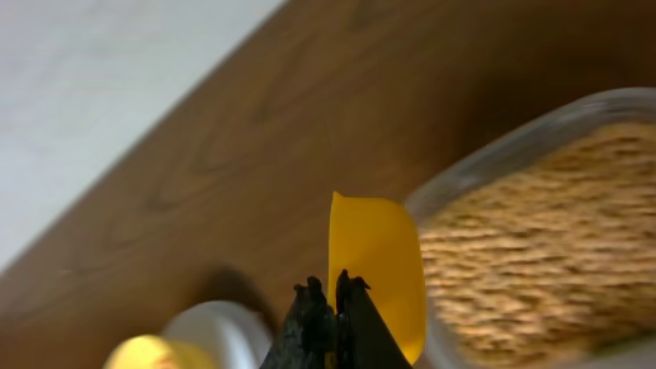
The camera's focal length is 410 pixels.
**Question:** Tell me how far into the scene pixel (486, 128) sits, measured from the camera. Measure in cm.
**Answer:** ~29.3cm

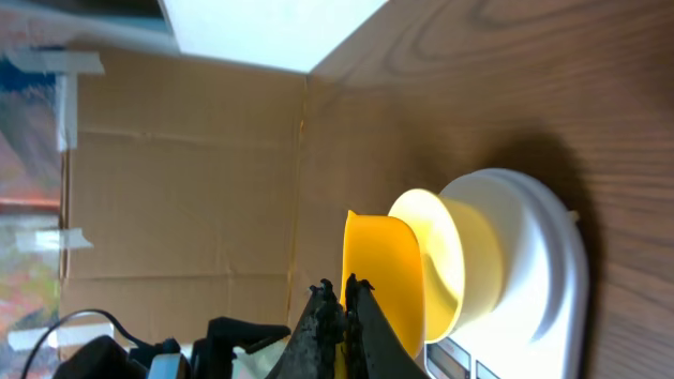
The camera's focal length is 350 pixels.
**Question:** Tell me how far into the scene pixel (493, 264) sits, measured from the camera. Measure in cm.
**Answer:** ~24.5cm

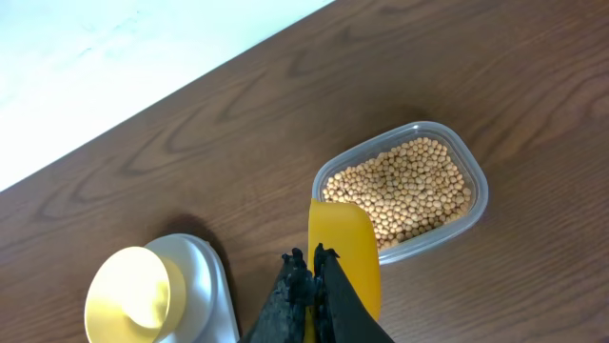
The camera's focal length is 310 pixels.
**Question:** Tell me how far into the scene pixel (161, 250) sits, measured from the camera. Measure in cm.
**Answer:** ~40.1cm

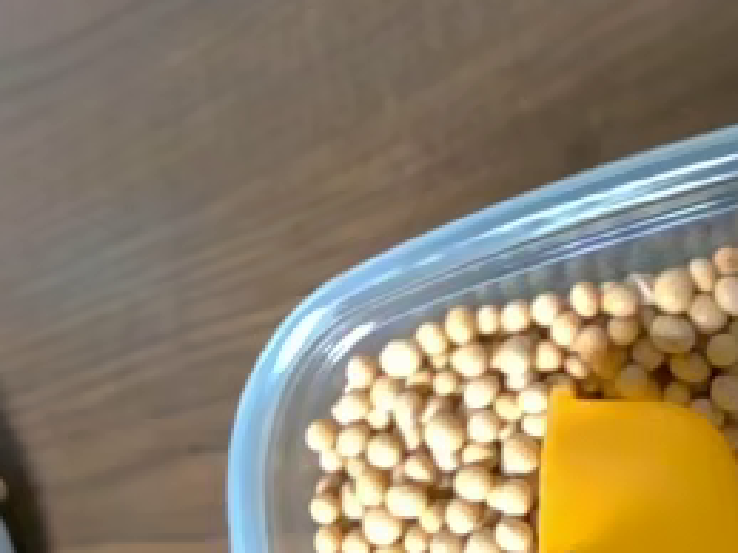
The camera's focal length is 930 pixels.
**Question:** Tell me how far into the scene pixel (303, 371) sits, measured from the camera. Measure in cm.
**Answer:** ~17.8cm

